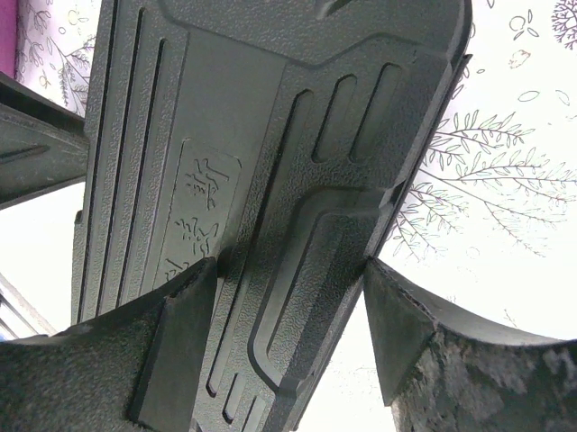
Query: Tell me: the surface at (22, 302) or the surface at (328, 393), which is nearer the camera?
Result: the surface at (328, 393)
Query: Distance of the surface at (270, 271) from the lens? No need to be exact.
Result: ~14 cm
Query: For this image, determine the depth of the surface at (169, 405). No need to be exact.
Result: ~9 cm
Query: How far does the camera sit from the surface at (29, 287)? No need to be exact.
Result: ~32 cm
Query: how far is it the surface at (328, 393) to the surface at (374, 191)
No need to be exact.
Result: ~16 cm
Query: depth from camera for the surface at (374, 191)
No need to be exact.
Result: ~12 cm
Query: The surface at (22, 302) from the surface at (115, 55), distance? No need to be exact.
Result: ~30 cm
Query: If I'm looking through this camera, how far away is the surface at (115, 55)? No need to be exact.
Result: ~15 cm
